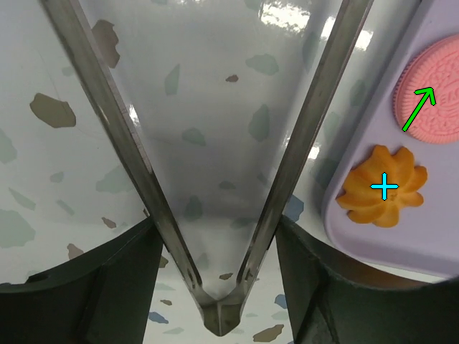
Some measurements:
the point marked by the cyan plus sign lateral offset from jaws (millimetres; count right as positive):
79
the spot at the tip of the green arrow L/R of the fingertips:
right
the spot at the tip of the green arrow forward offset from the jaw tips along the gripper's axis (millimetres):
21
